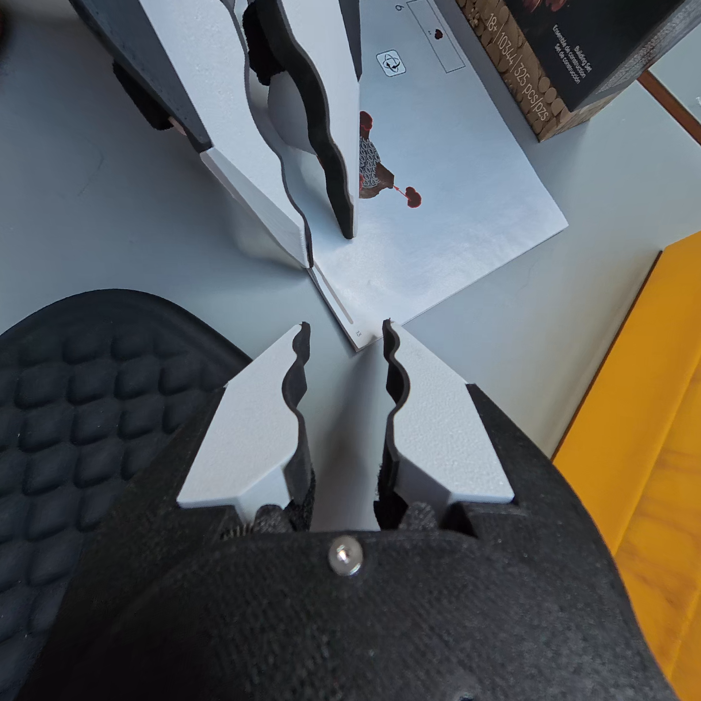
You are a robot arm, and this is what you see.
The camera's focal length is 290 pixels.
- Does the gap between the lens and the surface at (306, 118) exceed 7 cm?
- yes
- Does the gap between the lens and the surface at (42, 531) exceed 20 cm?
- no
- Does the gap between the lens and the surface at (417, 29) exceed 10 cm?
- yes
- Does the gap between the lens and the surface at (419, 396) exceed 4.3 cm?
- yes
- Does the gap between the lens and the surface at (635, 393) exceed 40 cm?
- no
